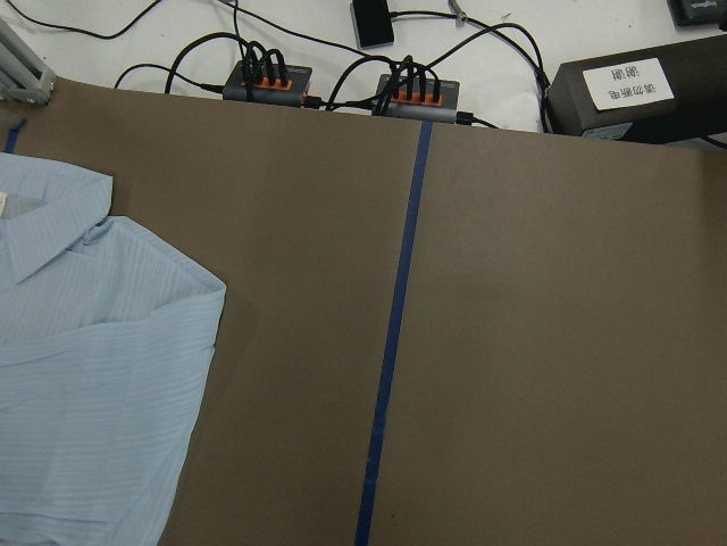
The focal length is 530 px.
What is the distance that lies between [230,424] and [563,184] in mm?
354

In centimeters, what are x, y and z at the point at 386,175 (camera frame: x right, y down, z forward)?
(2.0, -8.8, 48.3)

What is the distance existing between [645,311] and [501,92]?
0.315 meters

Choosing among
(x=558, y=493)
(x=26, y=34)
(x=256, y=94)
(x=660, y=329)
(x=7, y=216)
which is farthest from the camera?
(x=26, y=34)

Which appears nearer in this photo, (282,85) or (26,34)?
(282,85)

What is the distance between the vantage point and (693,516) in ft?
1.275

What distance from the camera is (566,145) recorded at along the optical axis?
481 mm

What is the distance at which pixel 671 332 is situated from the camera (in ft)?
1.405

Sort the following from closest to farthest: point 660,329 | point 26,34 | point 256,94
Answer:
point 660,329 → point 256,94 → point 26,34

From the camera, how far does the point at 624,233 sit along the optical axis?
454 mm

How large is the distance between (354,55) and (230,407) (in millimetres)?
446

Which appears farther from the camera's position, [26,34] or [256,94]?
[26,34]

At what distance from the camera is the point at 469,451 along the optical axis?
411 mm

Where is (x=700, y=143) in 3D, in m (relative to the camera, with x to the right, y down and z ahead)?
(0.374, -0.142, 0.583)

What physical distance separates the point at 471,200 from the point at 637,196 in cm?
14.5

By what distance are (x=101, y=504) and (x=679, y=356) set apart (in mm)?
475

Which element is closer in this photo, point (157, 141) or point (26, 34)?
point (157, 141)

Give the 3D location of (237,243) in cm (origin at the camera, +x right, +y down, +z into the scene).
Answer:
(-11.4, -2.5, 47.2)

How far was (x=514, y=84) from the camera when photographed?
0.623 m

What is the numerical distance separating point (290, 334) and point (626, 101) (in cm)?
40.6

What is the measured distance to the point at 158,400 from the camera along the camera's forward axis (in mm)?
435

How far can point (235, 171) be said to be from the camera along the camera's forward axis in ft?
1.617

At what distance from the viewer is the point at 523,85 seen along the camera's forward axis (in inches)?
24.47
